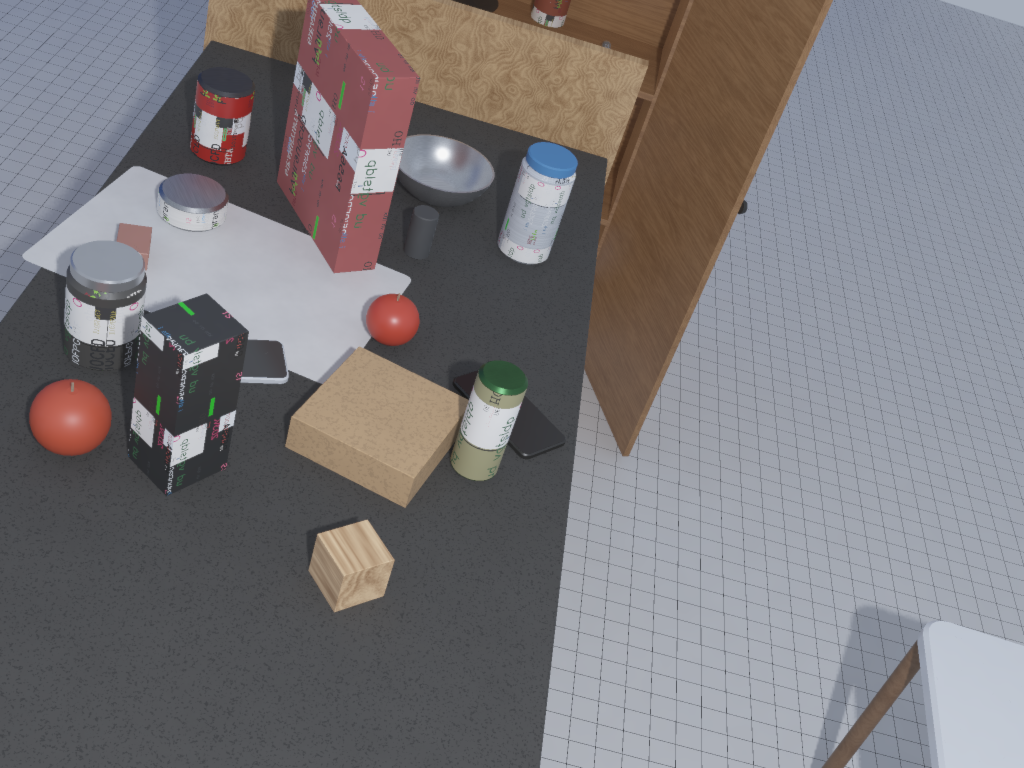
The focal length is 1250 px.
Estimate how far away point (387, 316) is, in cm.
144.9
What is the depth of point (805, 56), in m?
2.087
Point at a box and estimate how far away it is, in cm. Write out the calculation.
Position in the image: (345, 131)
Opposite edges: (326, 261), (368, 14)
Size in pixels = √((368 − 326)² + (261 − 14)²) = 251 px
Real size ≈ 30.3 cm
Depth = focal length × real size / size in pixels = 1250 × 30.3 / 251 = 150.9 cm
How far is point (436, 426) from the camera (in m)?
1.335
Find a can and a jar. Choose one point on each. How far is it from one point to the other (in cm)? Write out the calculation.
Can: pixel (488, 420), depth ≈ 129.3 cm
Jar: pixel (104, 305), depth ≈ 126.8 cm
Difference across the image ≈ 40.5 cm
Depth difference = 129.3 − 126.8 = 2.5 cm
Straight-line distance = √(difference across the image² + depth difference²) = √(40.5² + 2.5²) = 40.6 cm
